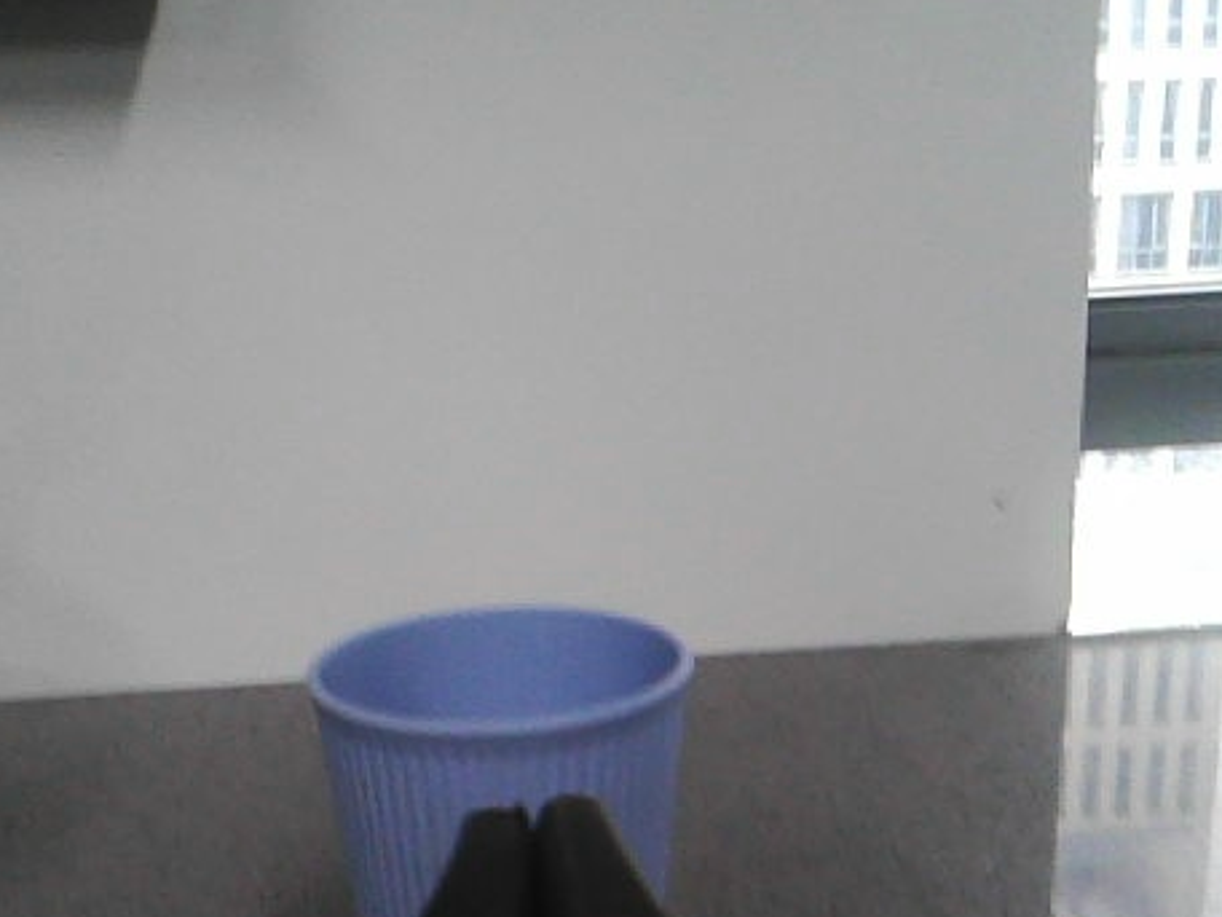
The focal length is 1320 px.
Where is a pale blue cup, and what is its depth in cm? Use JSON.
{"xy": [499, 733], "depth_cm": 24.6}
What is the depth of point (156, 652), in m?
0.59
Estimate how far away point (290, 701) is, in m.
0.57
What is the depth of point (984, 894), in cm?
39.4
